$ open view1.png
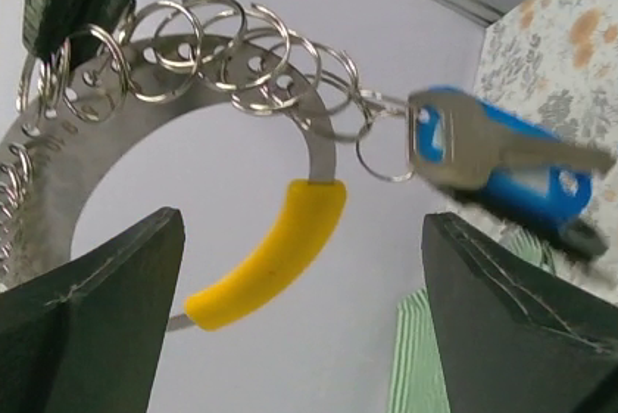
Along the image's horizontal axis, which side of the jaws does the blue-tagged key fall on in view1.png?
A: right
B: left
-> A
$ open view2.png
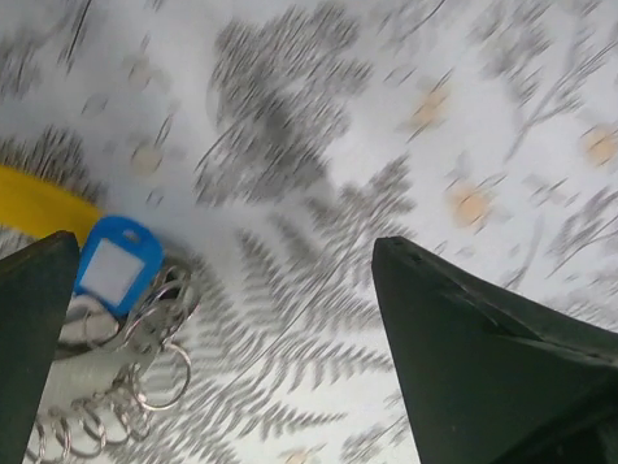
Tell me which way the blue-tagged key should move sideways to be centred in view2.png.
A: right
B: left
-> A
